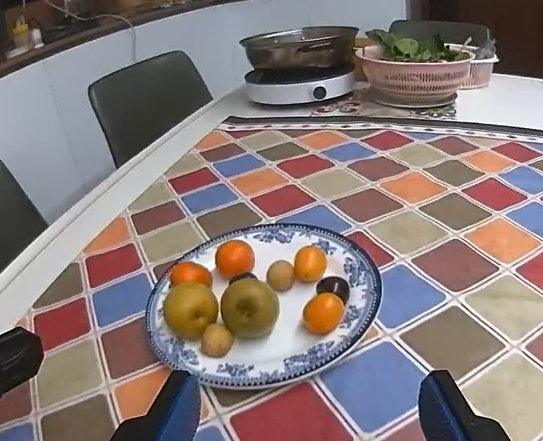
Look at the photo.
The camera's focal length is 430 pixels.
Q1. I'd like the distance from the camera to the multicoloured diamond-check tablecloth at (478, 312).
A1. 13.5 in.

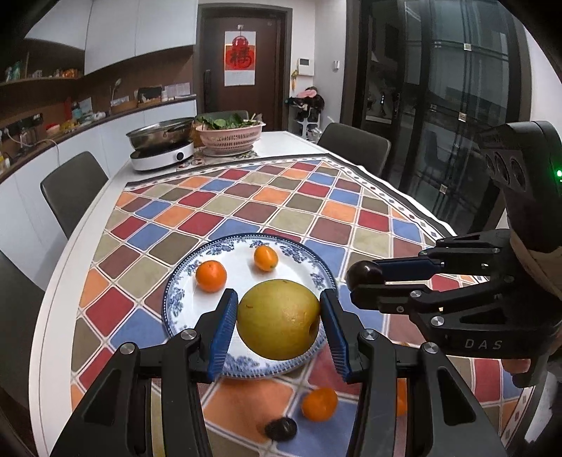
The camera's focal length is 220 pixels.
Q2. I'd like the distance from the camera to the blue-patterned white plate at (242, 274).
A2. 11.4 in.

